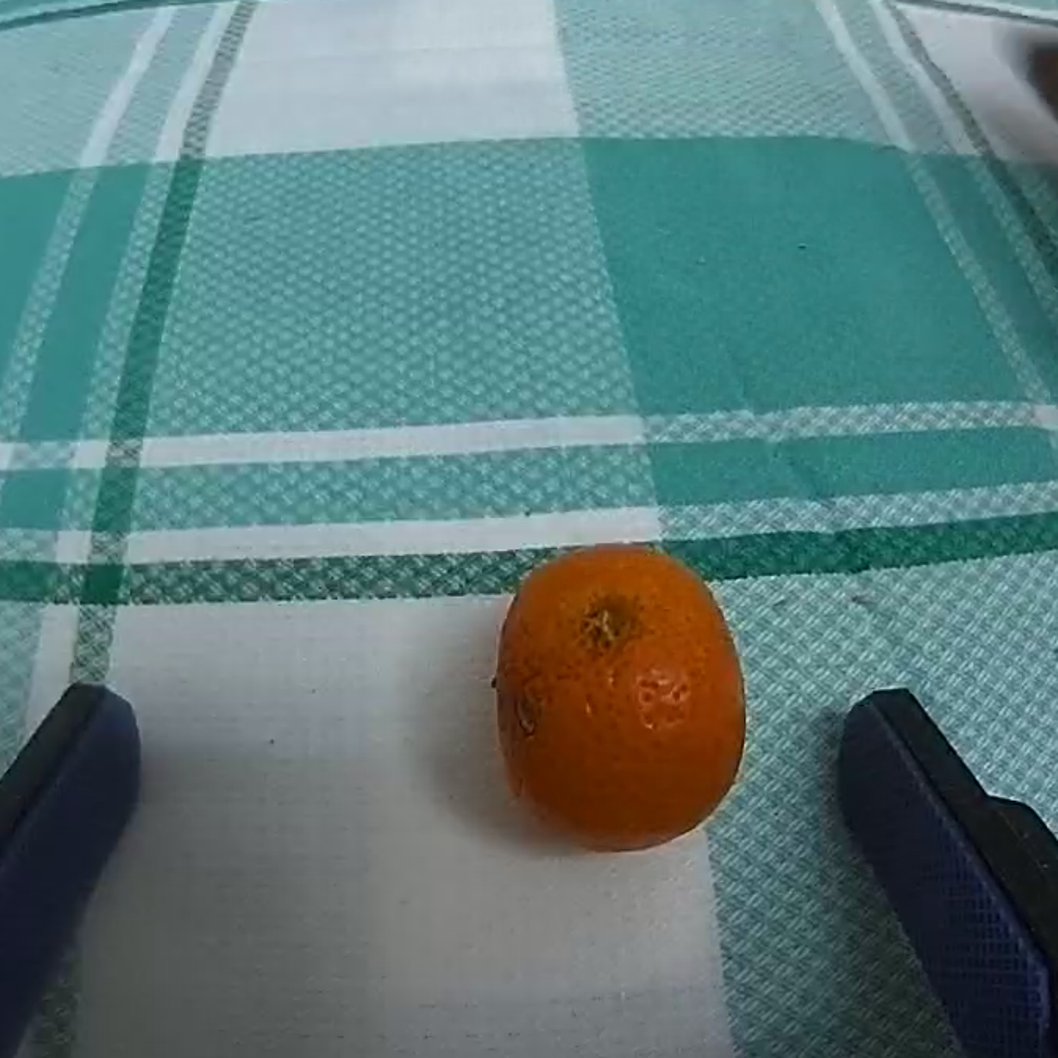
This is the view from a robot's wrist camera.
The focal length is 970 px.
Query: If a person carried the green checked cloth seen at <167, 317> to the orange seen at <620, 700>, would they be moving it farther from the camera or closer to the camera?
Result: closer
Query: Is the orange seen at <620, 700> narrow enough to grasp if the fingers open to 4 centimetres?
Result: yes
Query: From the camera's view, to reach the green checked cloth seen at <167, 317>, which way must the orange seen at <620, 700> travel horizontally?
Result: left
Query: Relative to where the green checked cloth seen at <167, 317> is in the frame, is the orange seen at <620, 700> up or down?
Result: down
